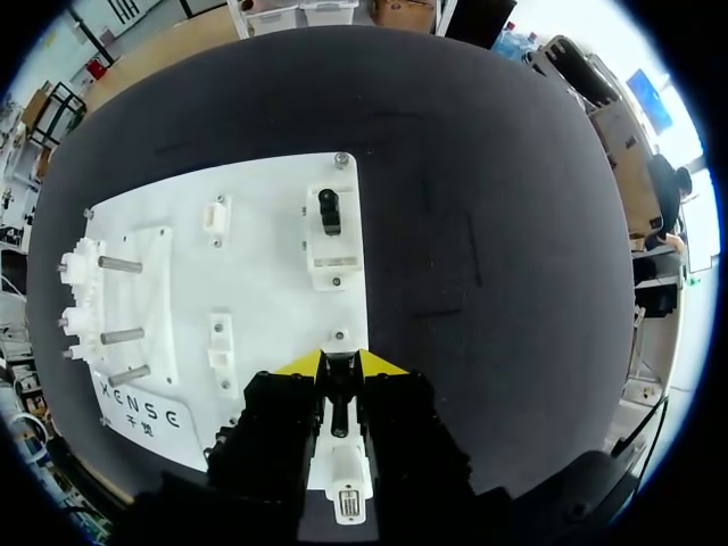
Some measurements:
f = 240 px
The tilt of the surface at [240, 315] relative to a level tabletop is 1°.
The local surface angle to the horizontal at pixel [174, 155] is 0°.
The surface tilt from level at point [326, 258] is 4°.
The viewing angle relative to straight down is 7°.
